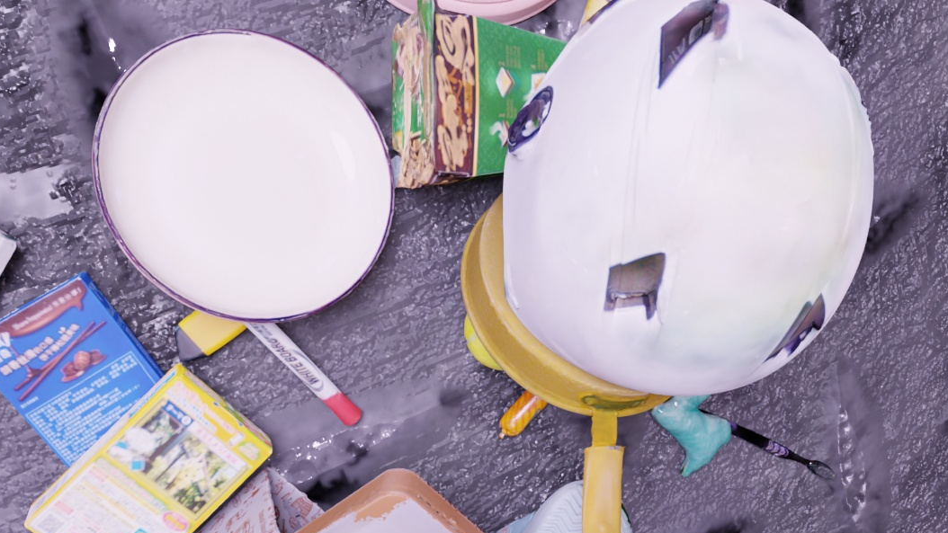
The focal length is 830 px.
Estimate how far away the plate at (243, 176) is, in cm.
54.6
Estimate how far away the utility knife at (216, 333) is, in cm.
59.7
